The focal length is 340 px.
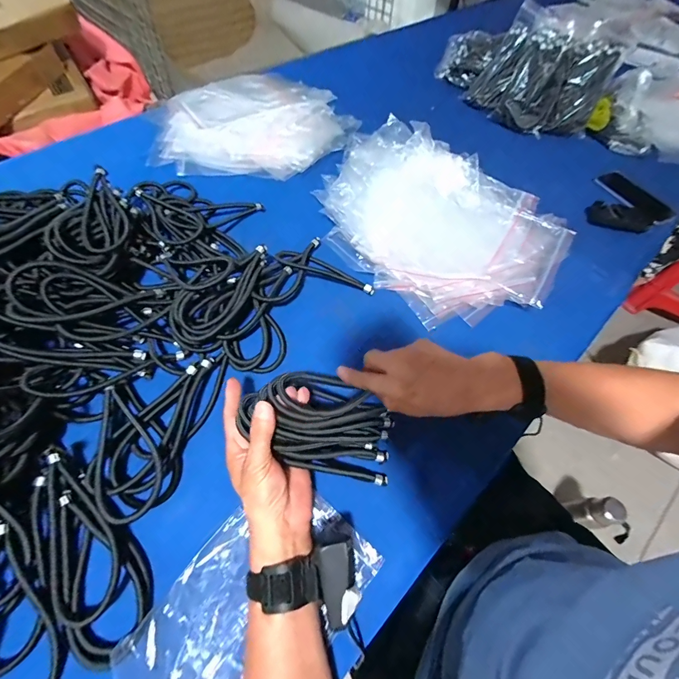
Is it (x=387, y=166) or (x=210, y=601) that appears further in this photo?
(x=387, y=166)

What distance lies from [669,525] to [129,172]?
5.932ft

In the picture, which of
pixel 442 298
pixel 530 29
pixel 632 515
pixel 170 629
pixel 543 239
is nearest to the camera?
pixel 170 629

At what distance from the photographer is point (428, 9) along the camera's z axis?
1740 millimetres

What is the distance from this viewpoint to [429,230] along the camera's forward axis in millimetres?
575

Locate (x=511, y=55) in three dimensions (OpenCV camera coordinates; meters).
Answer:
(0.412, -0.677, 0.818)

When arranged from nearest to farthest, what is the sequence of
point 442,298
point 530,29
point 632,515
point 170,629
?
point 170,629
point 442,298
point 530,29
point 632,515

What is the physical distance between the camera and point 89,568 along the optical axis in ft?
1.16

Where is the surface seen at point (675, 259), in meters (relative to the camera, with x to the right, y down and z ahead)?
(1.350, -0.323, 1.377)

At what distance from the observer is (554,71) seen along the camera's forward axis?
76.3 centimetres

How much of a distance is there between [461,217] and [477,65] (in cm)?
68.4

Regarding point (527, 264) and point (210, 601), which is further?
point (527, 264)

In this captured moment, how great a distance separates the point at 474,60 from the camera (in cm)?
94.3

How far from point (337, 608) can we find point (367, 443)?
0.538 ft

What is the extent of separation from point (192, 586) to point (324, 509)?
149 millimetres

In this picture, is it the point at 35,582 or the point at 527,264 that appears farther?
the point at 527,264

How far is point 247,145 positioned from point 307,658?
800 mm

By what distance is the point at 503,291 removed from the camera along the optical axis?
52.2cm

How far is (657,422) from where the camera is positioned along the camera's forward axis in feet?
1.10

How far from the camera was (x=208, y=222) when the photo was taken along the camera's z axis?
0.63 m

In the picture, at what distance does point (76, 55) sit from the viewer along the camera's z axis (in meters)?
1.39

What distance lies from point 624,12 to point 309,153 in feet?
6.14

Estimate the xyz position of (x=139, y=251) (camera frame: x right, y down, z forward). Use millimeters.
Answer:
(-316, -139, 543)
